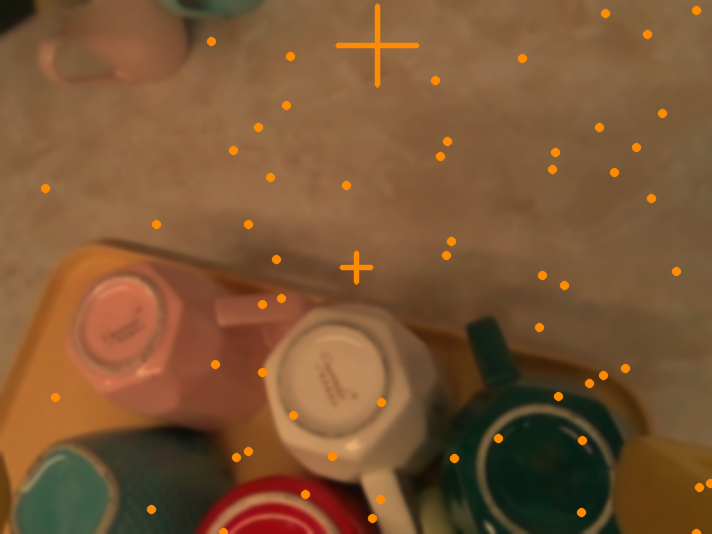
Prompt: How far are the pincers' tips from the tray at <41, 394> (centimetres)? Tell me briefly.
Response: Distance from the fingertips to the tray at <41, 394>: 36.7 centimeters.

